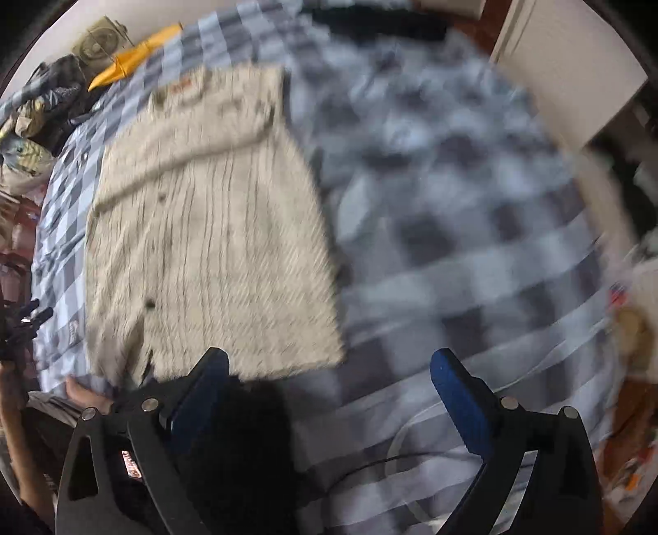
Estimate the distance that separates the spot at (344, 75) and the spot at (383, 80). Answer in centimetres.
7.1 centimetres

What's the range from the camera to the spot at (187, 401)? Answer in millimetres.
67 millimetres

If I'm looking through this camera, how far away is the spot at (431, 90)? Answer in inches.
12.6 inches

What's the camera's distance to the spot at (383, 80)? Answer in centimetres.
33.3 centimetres

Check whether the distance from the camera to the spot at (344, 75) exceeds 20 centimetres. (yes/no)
Yes

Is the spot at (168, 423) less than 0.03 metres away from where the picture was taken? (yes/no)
No

